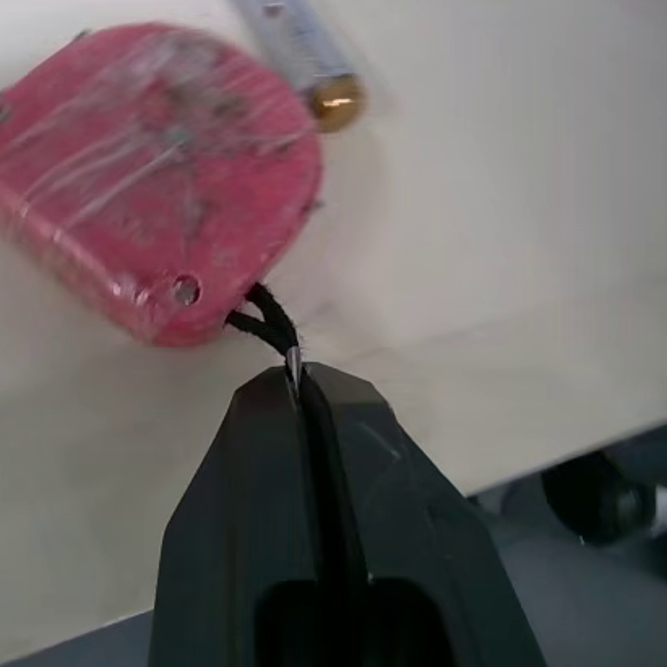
Input: For my lab report, what is the width of the tape measure? Give it in centimeters.
Output: 5.5 cm or so.
